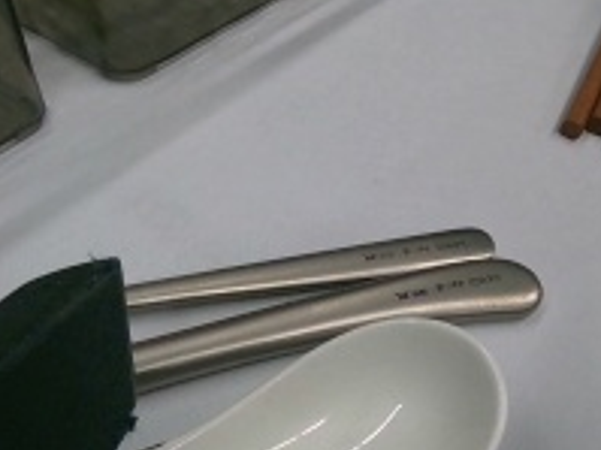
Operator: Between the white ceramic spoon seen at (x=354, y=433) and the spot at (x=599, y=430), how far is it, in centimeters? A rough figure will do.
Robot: About 6 centimeters.
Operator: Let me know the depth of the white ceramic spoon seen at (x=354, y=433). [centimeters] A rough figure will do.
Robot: About 13 centimeters.
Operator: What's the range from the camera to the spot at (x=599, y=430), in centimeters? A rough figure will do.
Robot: About 15 centimeters.
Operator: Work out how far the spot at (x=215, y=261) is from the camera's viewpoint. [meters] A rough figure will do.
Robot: About 0.18 meters.
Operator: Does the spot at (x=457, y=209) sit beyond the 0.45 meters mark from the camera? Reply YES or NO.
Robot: NO.
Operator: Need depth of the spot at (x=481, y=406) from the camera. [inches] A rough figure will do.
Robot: About 5 inches.
